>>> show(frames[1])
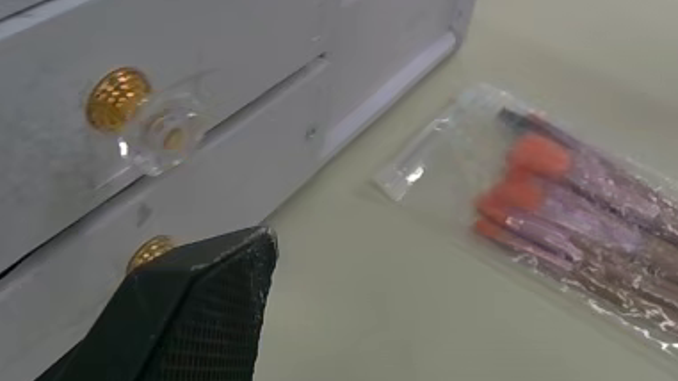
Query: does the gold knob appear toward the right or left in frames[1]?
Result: Left
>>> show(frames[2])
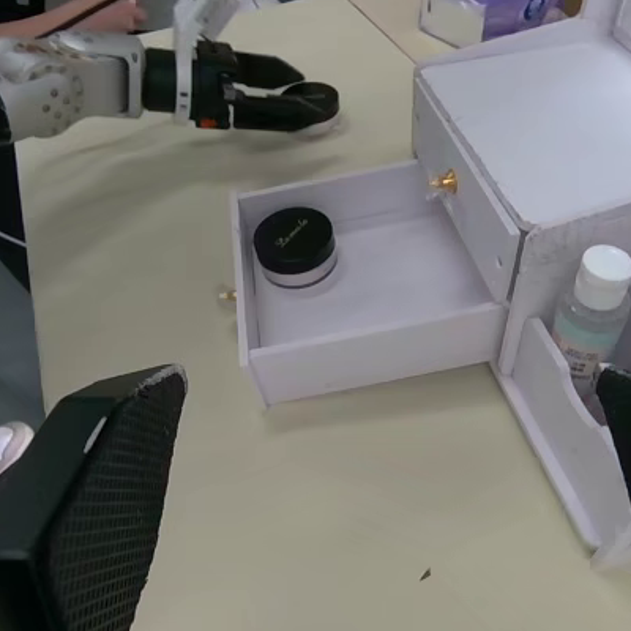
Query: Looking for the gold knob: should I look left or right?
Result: Right
